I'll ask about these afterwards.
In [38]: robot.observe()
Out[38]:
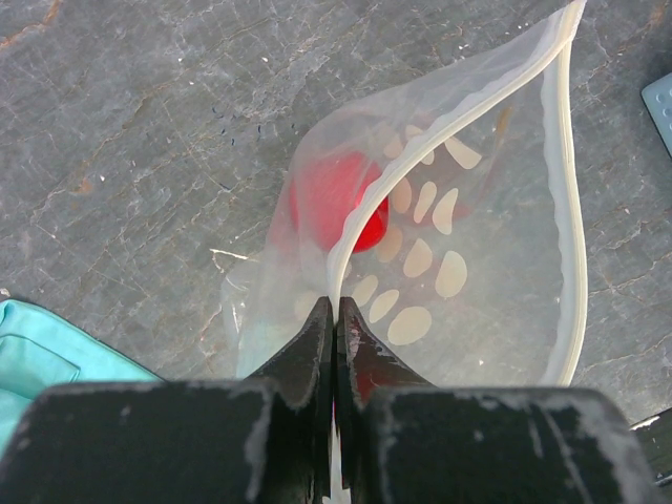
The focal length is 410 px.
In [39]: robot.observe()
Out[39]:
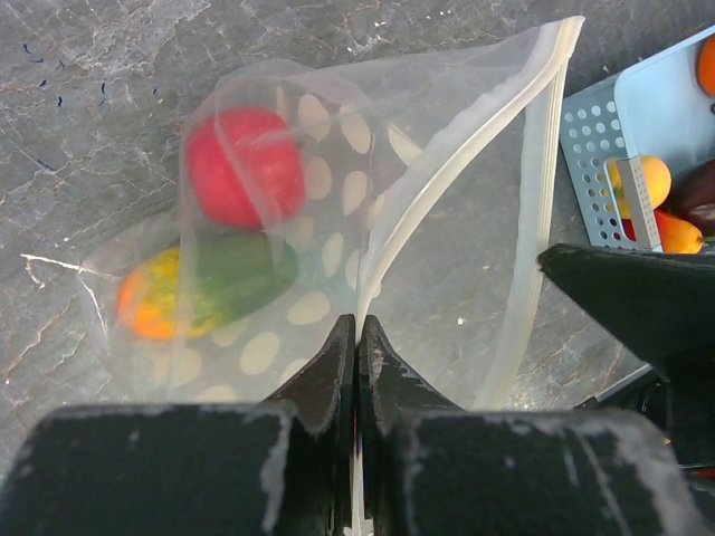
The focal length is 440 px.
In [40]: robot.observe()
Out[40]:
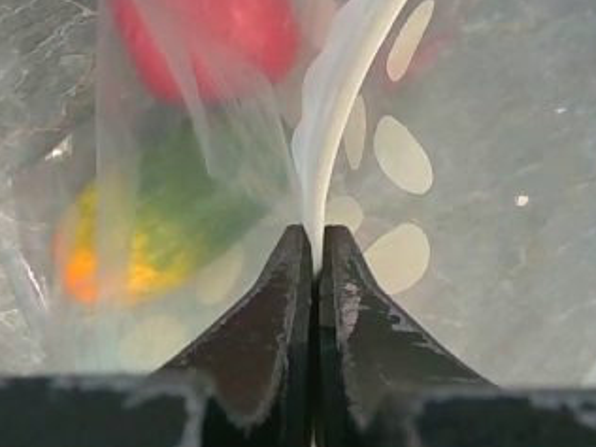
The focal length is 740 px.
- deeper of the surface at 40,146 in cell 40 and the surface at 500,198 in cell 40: The surface at 500,198 in cell 40.
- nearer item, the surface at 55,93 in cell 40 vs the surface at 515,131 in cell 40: The surface at 55,93 in cell 40.
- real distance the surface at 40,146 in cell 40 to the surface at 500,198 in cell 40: 24.1 centimeters.
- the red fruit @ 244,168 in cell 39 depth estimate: 28.7 centimeters.
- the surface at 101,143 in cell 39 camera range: 29.2 centimeters.
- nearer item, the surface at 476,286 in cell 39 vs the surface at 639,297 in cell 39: The surface at 639,297 in cell 39.
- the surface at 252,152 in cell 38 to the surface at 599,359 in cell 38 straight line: 39.7 centimeters.
